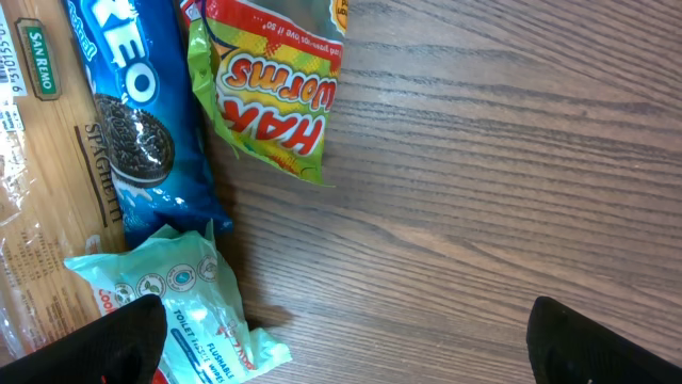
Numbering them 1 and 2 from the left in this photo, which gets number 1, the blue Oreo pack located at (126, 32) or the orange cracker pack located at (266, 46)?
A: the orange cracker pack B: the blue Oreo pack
B
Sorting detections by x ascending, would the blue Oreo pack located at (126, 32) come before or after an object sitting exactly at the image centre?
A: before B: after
A
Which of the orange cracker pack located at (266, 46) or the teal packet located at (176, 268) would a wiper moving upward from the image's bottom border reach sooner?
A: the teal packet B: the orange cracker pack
A
